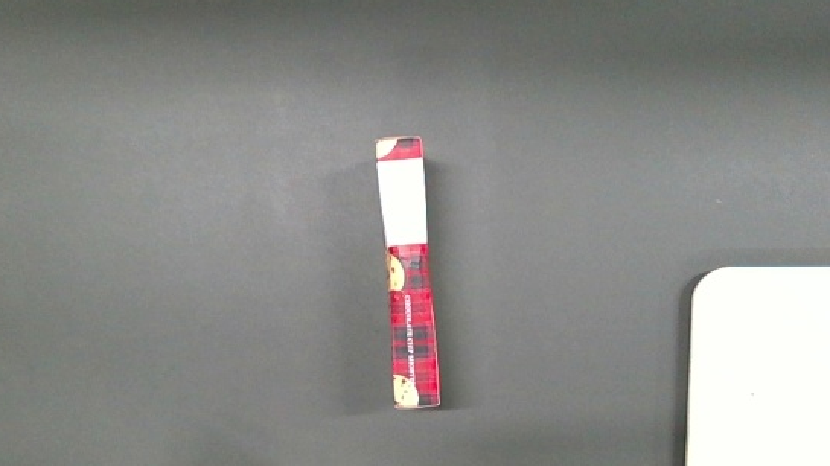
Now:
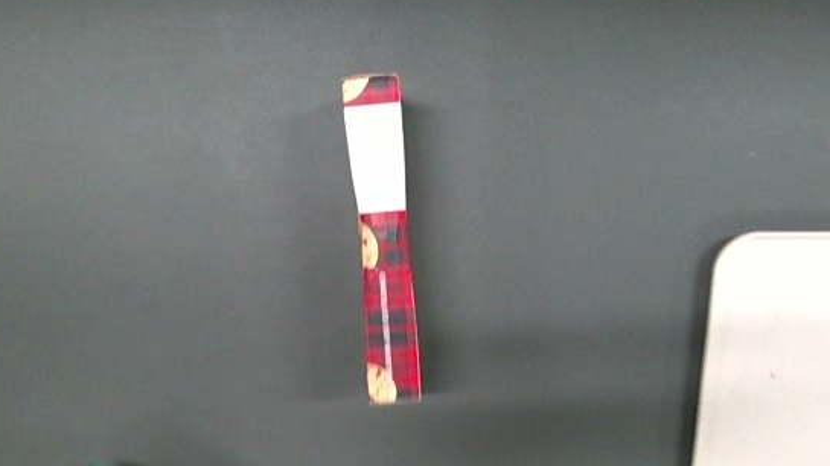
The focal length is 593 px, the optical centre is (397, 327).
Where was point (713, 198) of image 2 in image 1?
[687, 238]
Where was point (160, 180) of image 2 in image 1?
[222, 224]
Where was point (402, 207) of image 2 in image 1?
[424, 242]
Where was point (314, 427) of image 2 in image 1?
[345, 438]
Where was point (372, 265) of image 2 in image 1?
[398, 288]
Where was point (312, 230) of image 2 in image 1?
[347, 266]
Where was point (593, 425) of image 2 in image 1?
[592, 438]
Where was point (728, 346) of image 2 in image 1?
[710, 367]
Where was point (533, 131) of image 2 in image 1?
[532, 183]
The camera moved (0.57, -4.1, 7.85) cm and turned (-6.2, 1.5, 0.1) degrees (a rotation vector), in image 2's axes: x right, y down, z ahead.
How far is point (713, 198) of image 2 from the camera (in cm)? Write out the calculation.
Match in image 1: (687, 238)
Lens distortion: small
Corrected for the turn = (687, 238) rotated by (6.2, -1.5, -0.1) degrees = (674, 172)
Parallax in x = 674 − 713 = -39 px
Pixels from centre = 674 − 397 = 277 px
Depth = (focal length × move right − pixels from centre × move ahead) ÷ parallax = (593 × 0.57 − 277 × 7.85) ÷ (-39) = (338.01 − 2174.45) ÷ (-39) = -1836.44 ÷ (-39) = 47.1 cm
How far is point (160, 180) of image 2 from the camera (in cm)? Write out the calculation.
Match in image 1: (222, 224)
Lens distortion: small
Corrected for the turn = (222, 224) rotated by (6.2, -1.5, -0.1) degrees = (200, 156)
Parallax in x = 200 − 160 = 40 px
Pixels from centre = 200 − 397 = -197 px
Depth = (focal length × move right − pixels from centre × move ahead) ÷ parallax = (593 × 0.57 − (-197) × 7.85) ÷ 40 = (338.01 − (-1546.45)) ÷ 40 = 1884.46 ÷ 40 = 47.1 cm
